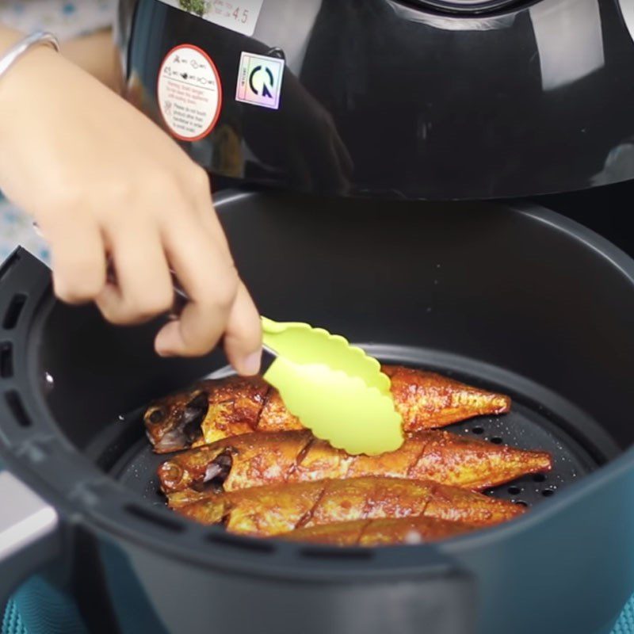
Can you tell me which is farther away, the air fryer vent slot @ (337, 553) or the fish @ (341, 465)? the fish
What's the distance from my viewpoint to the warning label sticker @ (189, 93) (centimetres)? 64.2 centimetres
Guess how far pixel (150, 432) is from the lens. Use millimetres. 683 millimetres
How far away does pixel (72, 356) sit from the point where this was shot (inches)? 25.5 inches
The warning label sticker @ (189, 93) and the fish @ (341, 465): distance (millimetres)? 167 millimetres
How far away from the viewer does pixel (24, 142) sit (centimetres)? 52.8 centimetres
